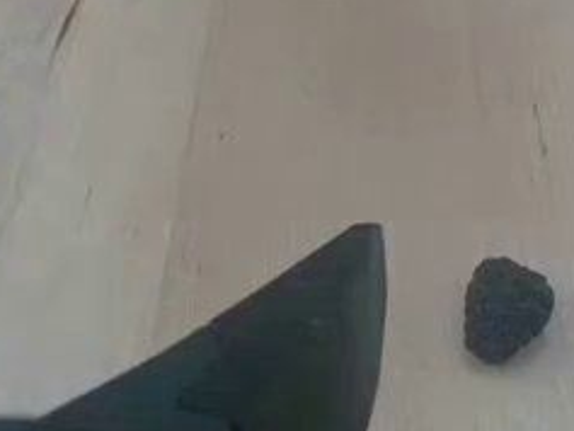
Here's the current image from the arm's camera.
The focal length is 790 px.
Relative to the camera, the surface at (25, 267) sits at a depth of 25.1 cm.
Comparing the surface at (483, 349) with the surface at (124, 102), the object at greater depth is the surface at (124, 102).
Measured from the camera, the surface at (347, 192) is 24.4 cm away.
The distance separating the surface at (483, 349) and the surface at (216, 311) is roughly 7.5 cm.
